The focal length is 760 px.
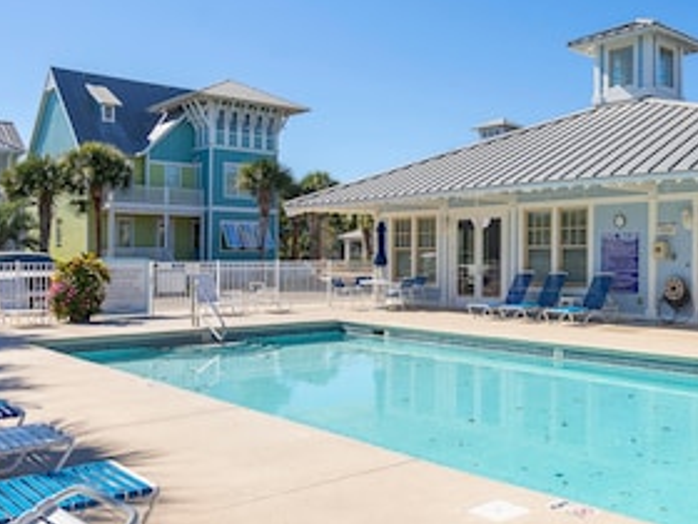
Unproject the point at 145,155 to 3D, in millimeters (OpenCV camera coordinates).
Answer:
(-8189, -4484, 34114)

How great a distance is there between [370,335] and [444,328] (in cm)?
188

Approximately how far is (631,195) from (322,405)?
339 inches

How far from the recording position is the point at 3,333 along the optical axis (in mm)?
14001

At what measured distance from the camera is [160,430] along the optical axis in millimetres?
6419

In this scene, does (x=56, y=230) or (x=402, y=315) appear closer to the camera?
(x=402, y=315)

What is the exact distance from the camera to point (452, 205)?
18458 millimetres

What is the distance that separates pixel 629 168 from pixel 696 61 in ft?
27.5

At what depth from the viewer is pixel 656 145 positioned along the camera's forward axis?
13717 mm

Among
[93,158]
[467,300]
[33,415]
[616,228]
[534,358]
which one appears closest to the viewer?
[33,415]

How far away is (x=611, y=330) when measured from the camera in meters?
12.9

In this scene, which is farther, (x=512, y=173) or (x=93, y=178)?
(x=93, y=178)

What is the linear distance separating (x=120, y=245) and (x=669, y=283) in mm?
25404

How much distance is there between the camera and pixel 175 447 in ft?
19.2

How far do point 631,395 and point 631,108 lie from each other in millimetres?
10081

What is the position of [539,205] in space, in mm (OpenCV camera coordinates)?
(4337, -1273, 16588)

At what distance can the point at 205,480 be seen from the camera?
503cm

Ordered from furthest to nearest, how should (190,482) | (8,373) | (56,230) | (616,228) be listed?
(56,230)
(616,228)
(8,373)
(190,482)

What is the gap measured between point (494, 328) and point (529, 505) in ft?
32.0

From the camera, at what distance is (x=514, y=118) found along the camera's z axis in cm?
2856

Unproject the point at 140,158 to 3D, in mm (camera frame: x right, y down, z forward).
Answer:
(-8424, -4394, 34270)

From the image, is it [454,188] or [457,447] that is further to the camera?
[454,188]

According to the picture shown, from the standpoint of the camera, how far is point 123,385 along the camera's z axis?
848 cm
